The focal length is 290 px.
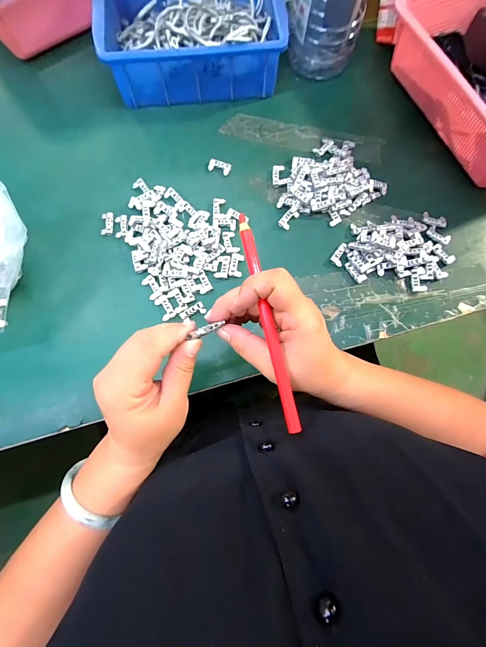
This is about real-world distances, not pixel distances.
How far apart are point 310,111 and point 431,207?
0.227 metres

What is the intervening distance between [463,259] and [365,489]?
0.343 metres

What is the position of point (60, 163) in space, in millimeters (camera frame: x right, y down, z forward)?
(-250, -219, 398)

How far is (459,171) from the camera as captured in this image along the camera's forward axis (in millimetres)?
406

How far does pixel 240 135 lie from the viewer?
0.419 meters

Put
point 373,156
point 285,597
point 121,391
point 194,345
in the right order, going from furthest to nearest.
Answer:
1. point 373,156
2. point 194,345
3. point 121,391
4. point 285,597

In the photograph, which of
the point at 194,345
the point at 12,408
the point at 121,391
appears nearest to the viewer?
the point at 121,391

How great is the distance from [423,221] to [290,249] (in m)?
0.183

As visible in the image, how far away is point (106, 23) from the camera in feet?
1.259

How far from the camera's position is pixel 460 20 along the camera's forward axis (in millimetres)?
427

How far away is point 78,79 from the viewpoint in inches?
17.52

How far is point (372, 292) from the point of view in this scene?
0.361 meters

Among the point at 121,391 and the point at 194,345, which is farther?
the point at 194,345

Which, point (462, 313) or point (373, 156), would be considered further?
point (373, 156)

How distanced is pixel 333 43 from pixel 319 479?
0.559 metres

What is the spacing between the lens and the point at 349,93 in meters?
0.452

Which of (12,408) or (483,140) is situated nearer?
(12,408)

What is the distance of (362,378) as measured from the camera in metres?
0.245

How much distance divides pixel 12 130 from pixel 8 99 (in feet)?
0.212

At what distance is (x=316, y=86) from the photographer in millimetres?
450

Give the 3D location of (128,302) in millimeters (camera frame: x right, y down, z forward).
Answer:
(-141, -26, 352)

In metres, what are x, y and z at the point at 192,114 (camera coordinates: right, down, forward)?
(-0.074, -0.308, 0.430)

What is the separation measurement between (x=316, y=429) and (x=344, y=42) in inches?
20.89
